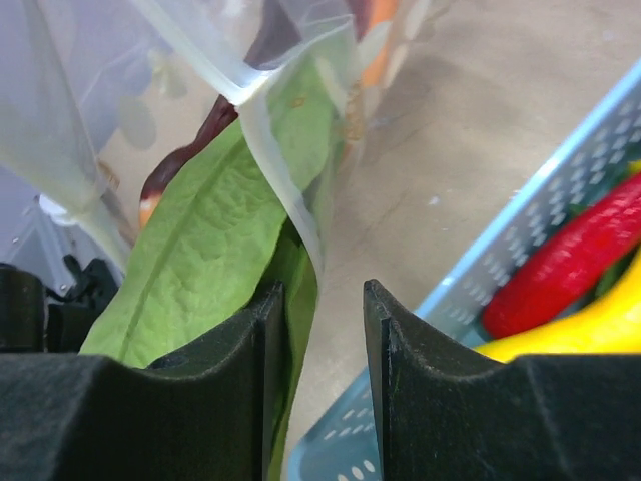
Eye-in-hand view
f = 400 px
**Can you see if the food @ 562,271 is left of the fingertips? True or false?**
false

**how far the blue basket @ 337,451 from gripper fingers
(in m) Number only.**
0.114

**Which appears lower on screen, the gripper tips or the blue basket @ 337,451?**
the blue basket @ 337,451

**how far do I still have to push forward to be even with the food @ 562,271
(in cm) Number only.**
3.1

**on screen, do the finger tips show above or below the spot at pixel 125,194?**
below

